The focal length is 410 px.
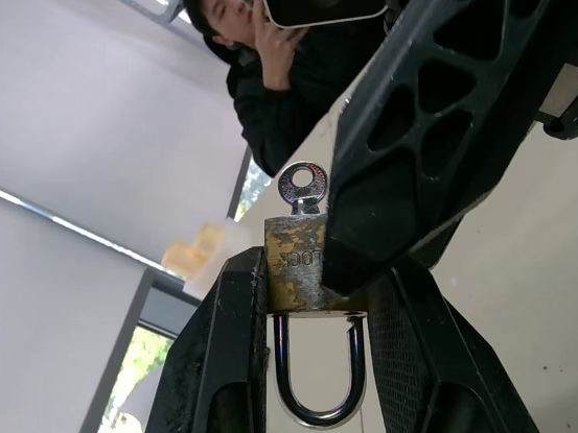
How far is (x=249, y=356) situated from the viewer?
0.06 m

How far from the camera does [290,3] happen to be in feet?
0.42

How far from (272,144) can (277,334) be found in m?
0.80

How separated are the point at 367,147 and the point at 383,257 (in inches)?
0.71

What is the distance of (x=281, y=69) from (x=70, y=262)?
561mm

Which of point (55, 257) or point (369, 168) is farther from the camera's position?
point (55, 257)

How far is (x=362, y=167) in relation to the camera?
6.3 centimetres

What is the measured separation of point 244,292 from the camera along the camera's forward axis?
7.1cm

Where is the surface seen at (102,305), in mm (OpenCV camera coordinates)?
(-354, 169, 765)

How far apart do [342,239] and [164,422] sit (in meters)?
0.04

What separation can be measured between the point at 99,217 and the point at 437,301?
91.9 cm

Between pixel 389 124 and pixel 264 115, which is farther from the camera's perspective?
pixel 264 115

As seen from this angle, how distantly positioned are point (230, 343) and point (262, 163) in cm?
85.0

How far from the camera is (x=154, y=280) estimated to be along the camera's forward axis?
864mm

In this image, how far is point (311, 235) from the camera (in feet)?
0.31

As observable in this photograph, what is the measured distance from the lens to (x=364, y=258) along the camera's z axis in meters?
0.07

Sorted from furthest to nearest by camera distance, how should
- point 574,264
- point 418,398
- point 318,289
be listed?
point 574,264, point 318,289, point 418,398

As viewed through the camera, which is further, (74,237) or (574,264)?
(74,237)

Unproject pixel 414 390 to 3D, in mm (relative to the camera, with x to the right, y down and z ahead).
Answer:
(19, 27, 64)

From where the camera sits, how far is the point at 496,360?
0.204 ft

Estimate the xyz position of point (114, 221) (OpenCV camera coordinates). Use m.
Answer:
(-0.384, 0.011, 0.891)

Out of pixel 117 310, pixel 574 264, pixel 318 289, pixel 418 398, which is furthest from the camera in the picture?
pixel 117 310

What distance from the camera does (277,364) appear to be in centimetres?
9.3
